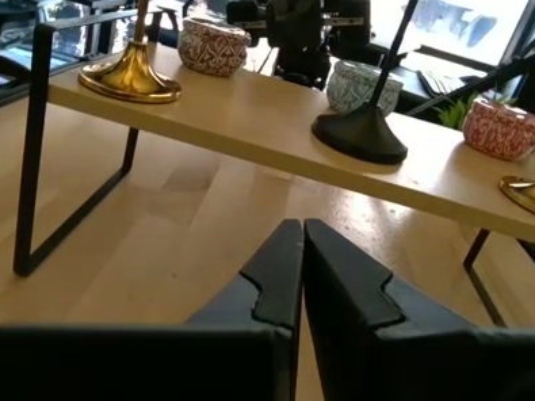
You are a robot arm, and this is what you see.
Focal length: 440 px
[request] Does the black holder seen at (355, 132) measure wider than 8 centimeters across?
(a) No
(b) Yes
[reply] (a) No
